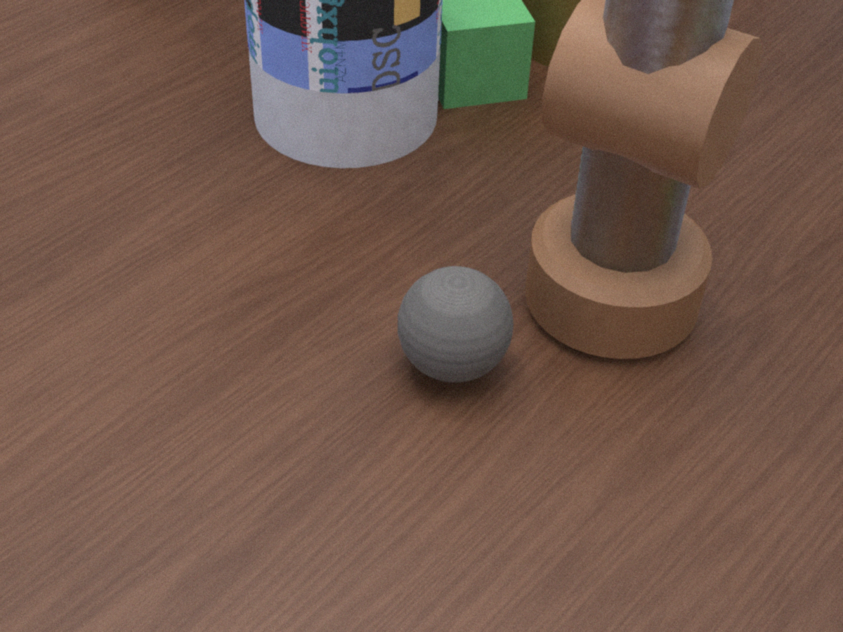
Which is further off, the cube at (x=484, y=52) or the ball at (x=455, y=324)?
The cube
Which one is farther, camera-wise: the spot at pixel (x=564, y=267) or the spot at pixel (x=822, y=77)?
The spot at pixel (x=822, y=77)
Seen from the camera, which is farther off, the spot at pixel (x=598, y=245) or the spot at pixel (x=501, y=10)?
The spot at pixel (x=501, y=10)
Judging from the image, how far is the ball at (x=455, y=324) from the spot at pixel (x=598, y=245)?
Approximately 6.4 cm
Checking: how far is the spot at pixel (x=588, y=172) from my camera right now?
Approximately 42.3 cm
distance camera the spot at pixel (x=421, y=326)
Approximately 41.8 cm
Give the depth of the spot at pixel (x=608, y=385) relative to the camera.
Approximately 44.5 cm
